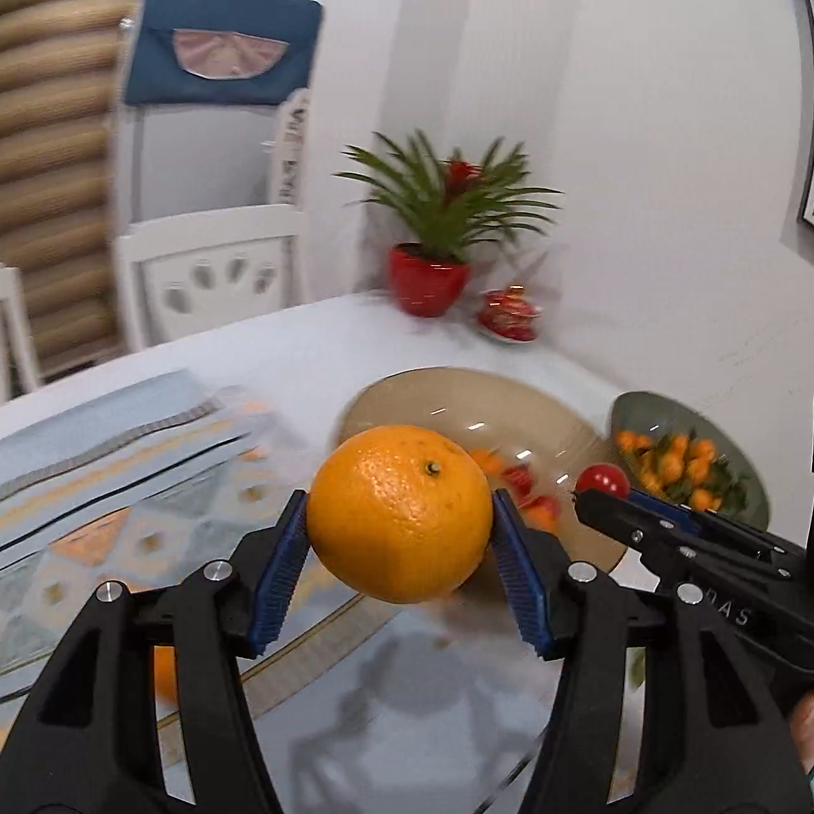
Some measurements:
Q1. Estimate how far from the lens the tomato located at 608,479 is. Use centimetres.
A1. It's 16.1 centimetres away.

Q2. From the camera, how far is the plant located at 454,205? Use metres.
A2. 0.555 metres or so.

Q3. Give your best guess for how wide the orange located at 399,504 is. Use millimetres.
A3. I'd estimate 53 millimetres.

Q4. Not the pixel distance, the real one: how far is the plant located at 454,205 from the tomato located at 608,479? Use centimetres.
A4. Approximately 52.6 centimetres.

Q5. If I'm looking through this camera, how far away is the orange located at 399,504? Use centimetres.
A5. It's about 9.6 centimetres away.

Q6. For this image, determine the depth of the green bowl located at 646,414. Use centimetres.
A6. Depth: 44.7 centimetres.

